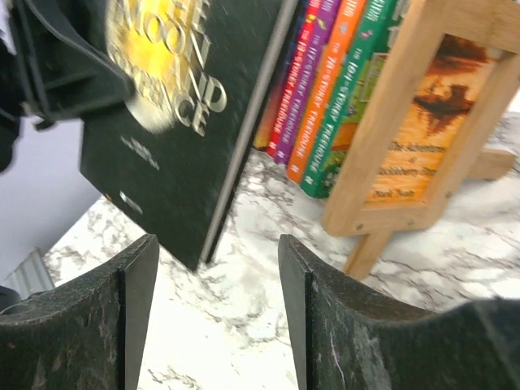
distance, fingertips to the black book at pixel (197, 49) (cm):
10.9
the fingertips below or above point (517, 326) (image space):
above
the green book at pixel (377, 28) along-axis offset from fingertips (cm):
17.5
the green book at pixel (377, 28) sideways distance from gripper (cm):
11.5 to the right
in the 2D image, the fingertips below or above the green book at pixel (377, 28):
below
